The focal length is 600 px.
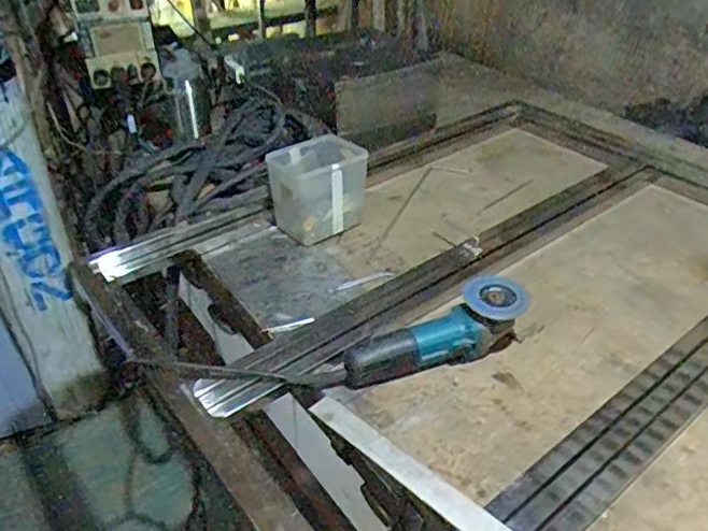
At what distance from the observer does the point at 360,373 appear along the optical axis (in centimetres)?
86.4

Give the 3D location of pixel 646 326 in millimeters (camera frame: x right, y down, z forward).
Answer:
(468, 97, 968)

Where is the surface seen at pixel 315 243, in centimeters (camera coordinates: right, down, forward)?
(-7.2, -4.2, 113.9)

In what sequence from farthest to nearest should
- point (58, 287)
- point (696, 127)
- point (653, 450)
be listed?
point (696, 127) → point (58, 287) → point (653, 450)

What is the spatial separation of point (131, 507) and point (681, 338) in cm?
135.0

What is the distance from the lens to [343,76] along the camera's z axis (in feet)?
4.45

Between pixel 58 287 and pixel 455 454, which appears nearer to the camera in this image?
pixel 455 454

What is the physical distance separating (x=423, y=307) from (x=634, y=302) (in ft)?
1.19

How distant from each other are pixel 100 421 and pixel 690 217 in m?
1.59

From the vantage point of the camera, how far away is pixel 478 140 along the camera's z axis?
1487 mm

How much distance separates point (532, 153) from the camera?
1.47 m

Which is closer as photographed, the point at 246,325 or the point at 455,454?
the point at 455,454

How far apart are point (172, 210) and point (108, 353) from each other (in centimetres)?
66.6

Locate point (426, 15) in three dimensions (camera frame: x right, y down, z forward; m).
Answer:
(0.279, -0.961, 2.320)

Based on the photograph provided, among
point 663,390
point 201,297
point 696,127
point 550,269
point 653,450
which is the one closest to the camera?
point 653,450

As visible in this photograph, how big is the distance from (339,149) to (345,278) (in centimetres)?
24.8

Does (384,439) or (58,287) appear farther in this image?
(58,287)

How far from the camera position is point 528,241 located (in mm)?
1147

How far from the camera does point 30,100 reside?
4.453 ft

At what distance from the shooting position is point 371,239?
1.18 meters

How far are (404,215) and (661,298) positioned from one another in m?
0.49

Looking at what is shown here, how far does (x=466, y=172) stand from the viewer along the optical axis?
54.25 inches

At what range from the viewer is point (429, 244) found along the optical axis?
1164 millimetres
